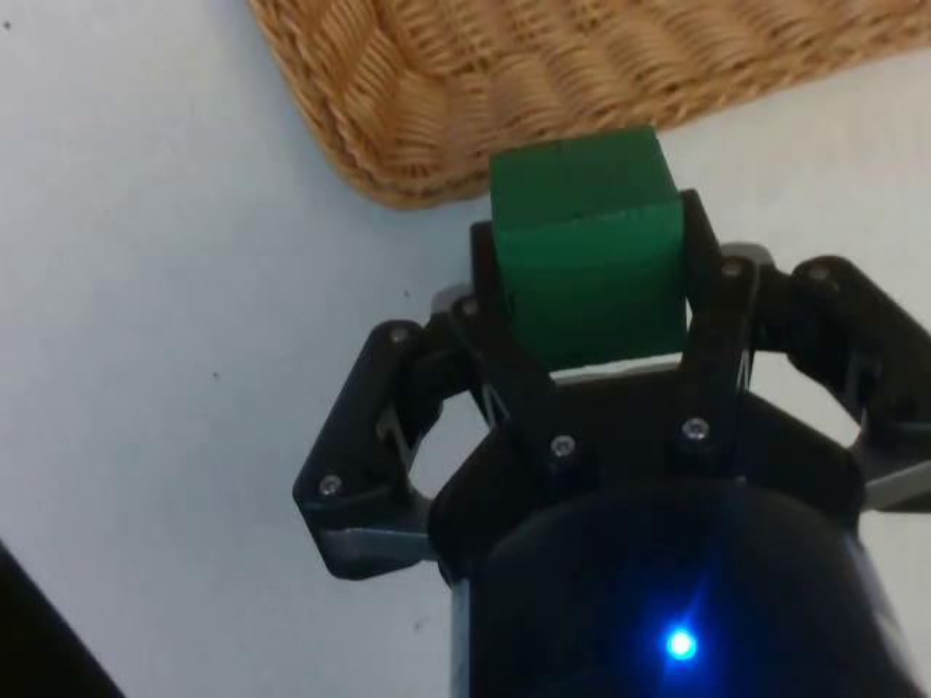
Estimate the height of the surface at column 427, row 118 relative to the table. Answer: Around 0.034 m
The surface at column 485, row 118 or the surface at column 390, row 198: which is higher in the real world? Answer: The surface at column 390, row 198
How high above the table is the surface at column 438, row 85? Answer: Around 0.016 m
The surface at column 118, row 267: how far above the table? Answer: Around 0.000 m
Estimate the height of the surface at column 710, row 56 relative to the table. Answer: Around 0.048 m
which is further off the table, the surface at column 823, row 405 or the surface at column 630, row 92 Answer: The surface at column 630, row 92
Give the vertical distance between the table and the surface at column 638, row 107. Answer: Around 0.061 m
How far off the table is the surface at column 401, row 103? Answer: Around 0.031 m
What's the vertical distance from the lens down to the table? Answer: Around 0.380 m
